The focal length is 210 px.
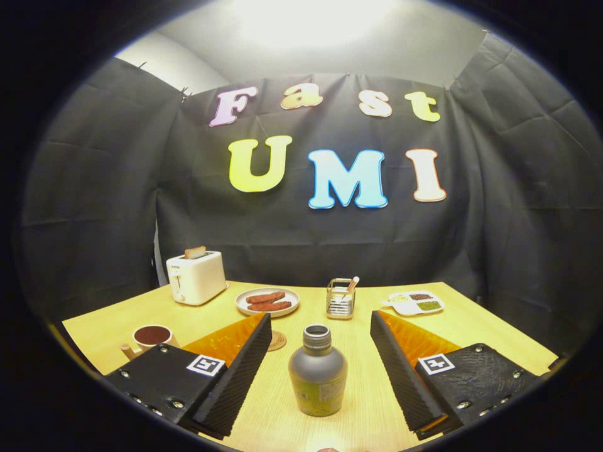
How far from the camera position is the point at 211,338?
97 millimetres

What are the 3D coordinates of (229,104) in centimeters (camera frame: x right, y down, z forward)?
(-46.5, -85.9, 100.1)

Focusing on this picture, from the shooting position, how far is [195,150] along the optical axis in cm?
101.1

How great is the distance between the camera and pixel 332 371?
14.2 centimetres

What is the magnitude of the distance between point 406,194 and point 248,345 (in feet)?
2.771

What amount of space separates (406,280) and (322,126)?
87.6 cm

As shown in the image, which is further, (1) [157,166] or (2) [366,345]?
(1) [157,166]

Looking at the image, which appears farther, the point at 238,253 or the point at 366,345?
the point at 238,253

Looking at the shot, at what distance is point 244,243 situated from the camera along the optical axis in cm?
90.6

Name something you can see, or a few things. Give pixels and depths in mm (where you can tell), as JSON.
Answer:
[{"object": "wire holder", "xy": [340, 298]}, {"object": "cup", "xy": [152, 338]}, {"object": "divided dish", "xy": [416, 302], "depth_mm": 469}, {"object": "grey bottle", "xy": [318, 370], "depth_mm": 142}, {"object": "round coaster", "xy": [277, 341], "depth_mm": 371}, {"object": "wooden table", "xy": [480, 333], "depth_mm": 259}]

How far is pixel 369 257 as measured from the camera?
78.6 centimetres

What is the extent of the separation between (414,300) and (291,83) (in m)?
1.353

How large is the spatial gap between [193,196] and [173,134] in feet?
2.105

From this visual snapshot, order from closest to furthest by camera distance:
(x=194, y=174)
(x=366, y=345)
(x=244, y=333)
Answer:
(x=244, y=333) → (x=366, y=345) → (x=194, y=174)

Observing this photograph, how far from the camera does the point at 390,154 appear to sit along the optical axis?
0.789 m

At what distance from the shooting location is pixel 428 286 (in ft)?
1.943

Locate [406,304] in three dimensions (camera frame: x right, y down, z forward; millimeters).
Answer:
(284, 247, 475)

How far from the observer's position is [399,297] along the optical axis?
20.68 inches
